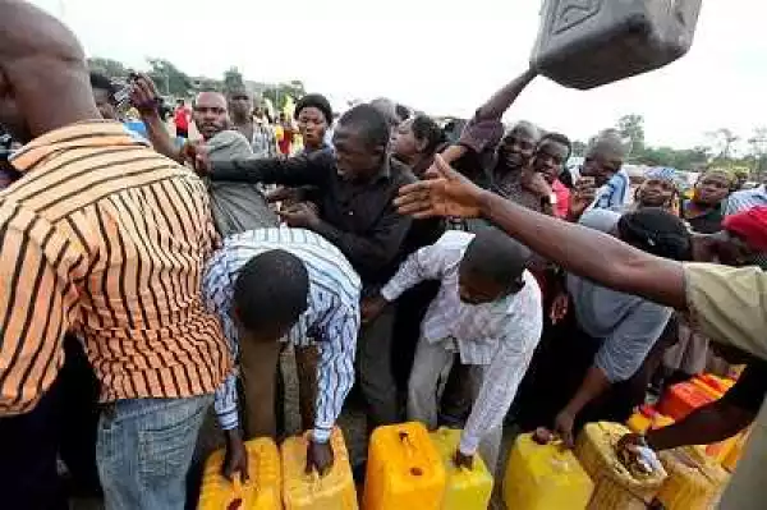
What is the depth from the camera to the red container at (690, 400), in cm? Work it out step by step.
Edge pixels: (660, 413), (704, 389)
True size parallel to the image plane ≈ 26.3 cm
Size in the image = √((704 − 660)² + (413 − 389)²) = 50 px
Focal length ≈ 520 px
Distance = focal length × true size / size in the image = 520 × 26.3 / 50 = 273.5 cm
